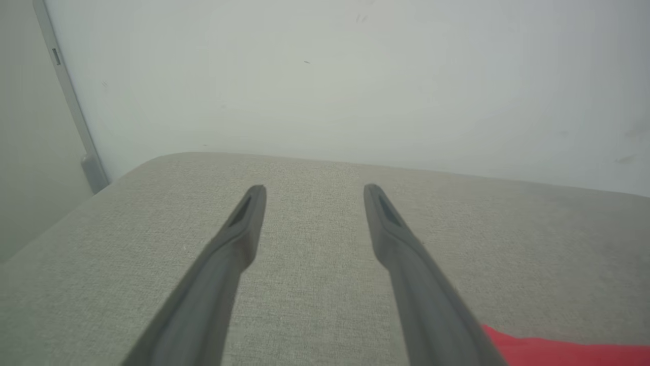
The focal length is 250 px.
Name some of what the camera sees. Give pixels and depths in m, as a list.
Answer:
- garment (558, 351): 0.194 m

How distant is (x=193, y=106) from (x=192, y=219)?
0.438 m

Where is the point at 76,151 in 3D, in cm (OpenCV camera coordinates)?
(-70.7, -6.2, 69.1)

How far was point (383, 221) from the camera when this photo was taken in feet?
0.273

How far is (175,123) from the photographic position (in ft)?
2.210

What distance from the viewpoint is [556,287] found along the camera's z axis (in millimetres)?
252

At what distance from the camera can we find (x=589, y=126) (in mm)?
578

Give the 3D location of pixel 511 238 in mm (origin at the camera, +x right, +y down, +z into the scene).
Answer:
(242, 84, 313)

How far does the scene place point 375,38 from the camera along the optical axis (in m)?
0.531

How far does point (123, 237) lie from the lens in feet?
0.936

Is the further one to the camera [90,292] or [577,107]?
[577,107]

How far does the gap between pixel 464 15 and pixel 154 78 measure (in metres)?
0.726

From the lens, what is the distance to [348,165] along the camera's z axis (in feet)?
1.594

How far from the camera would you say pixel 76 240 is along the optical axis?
28.2 centimetres

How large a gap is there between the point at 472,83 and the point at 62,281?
0.746m

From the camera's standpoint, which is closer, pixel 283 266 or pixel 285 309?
pixel 285 309

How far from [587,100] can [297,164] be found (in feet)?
2.256

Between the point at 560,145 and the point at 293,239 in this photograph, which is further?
the point at 560,145
